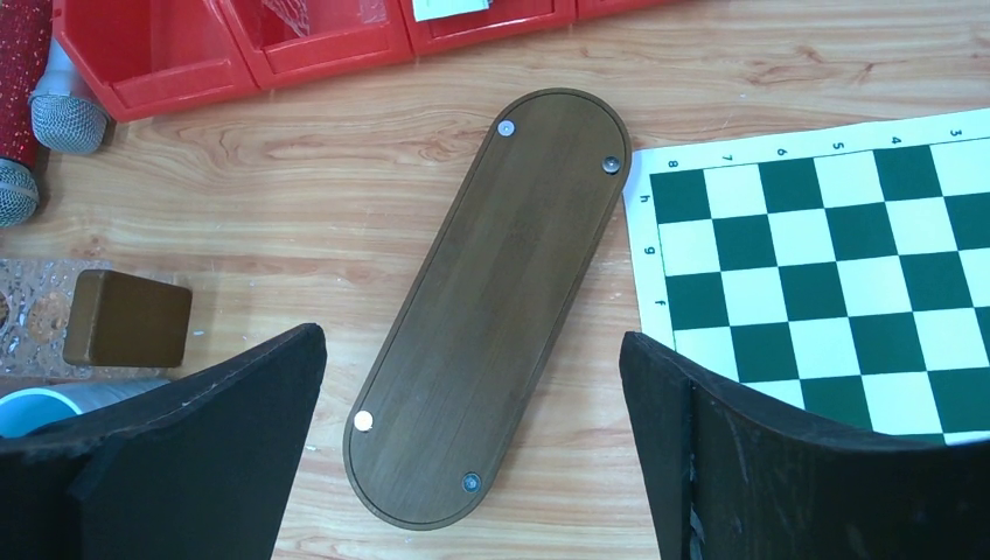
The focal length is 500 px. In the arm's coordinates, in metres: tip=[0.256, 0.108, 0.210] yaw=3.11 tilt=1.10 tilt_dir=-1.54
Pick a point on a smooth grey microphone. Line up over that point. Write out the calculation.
Smooth grey microphone: pixel (70, 117)
Going straight down, the gripper lands at: (513, 363)
Gap right in the picture ≈ -0.336 m
Gap up in the picture ≈ 0.186 m
Picture right, in the arm's axes = (cos(yaw), sin(yaw)) = (cos(3.11), sin(3.11)) = (-1.000, 0.032)
Picture up, in the arm's axes = (-sin(yaw), cos(yaw)) = (-0.032, -1.000)
Move = gap right × picture right + gap up × picture up = -0.336 × (-1.000, 0.032) + 0.186 × (-0.032, -1.000) = (0.330, -0.197) m
New position = tip + move = (0.256, 0.108) + (0.330, -0.197) = (0.586, -0.089) m
Length of the move = √(0.330² + (-0.197)²) = 0.384 m
Lined up to begin with (within 0.02 m)? 0.384 ≥ 0.02, so no
